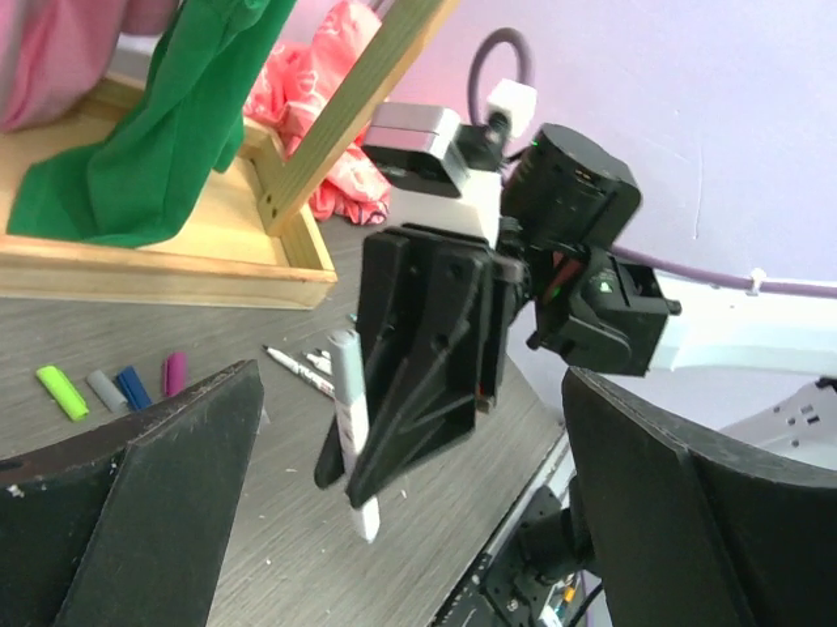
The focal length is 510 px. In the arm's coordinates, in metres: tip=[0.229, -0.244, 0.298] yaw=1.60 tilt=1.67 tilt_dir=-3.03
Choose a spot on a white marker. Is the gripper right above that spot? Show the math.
White marker: at (347, 362)
Going straight down, the gripper lands at: (101, 615)
Gap right in the picture: about 0.003 m
Gap up in the picture: about 0.034 m
Picture right, in the arm's axes = (cos(yaw), sin(yaw)) = (cos(1.60), sin(1.60)) = (-0.029, 1.000)
Picture up, in the arm's axes = (-sin(yaw), cos(yaw)) = (-1.000, -0.029)
Move = gap right * picture right + gap up * picture up = 0.003 * (-0.029, 1.000) + 0.034 * (-1.000, -0.029) = (-0.034, 0.002) m
Target = tip + move = (0.229, -0.244) + (-0.034, 0.002) = (0.195, -0.242) m
Distance to move = sqrt((-0.034)^2 + 0.002^2) = 0.034 m
Lined up (within 0.02 m)? 0.034 >= 0.02, so no
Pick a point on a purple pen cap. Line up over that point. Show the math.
Purple pen cap: at (175, 366)
Going straight down, the gripper lands at: (101, 615)
Gap right in the picture: about -0.022 m (measured parallel to the ground, though from here the point appears right of the landing spot)
Gap up in the picture: about 0.173 m
Picture right, in the arm's axes = (cos(yaw), sin(yaw)) = (cos(1.60), sin(1.60)) = (-0.029, 1.000)
Picture up, in the arm's axes = (-sin(yaw), cos(yaw)) = (-1.000, -0.029)
Move = gap right * picture right + gap up * picture up = -0.022 * (-0.029, 1.000) + 0.173 * (-1.000, -0.029) = (-0.172, -0.027) m
Target = tip + move = (0.229, -0.244) + (-0.172, -0.027) = (0.057, -0.271) m
Distance to move = sqrt((-0.172)^2 + (-0.027)^2) = 0.174 m
Lined up already (within 0.02 m)? 0.174 >= 0.02, so no
